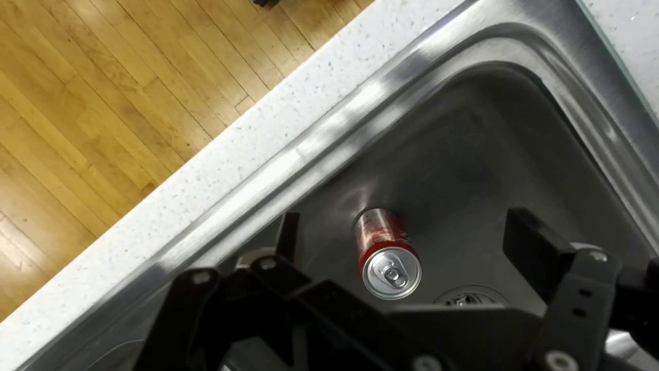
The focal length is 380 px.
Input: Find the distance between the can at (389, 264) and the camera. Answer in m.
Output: The depth is 0.346 m.
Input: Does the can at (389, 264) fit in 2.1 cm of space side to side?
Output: No.
